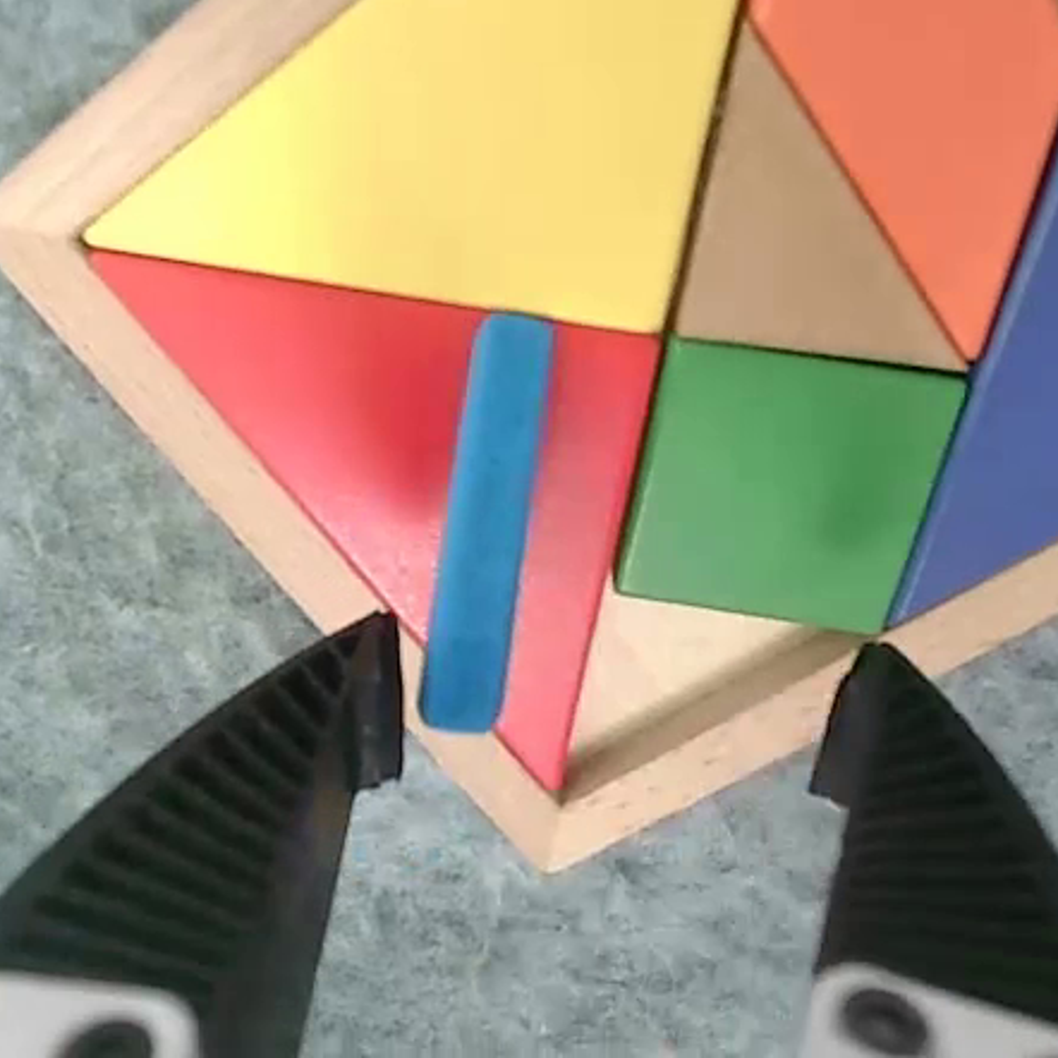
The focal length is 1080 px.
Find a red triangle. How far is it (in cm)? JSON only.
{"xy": [336, 381], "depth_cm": 14.6}
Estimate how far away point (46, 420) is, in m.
0.154
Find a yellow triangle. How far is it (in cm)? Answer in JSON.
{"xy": [484, 137], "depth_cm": 13.3}
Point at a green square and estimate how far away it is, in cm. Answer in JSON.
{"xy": [788, 472], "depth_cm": 14.7}
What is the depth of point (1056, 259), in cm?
13.4
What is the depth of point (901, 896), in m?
0.088
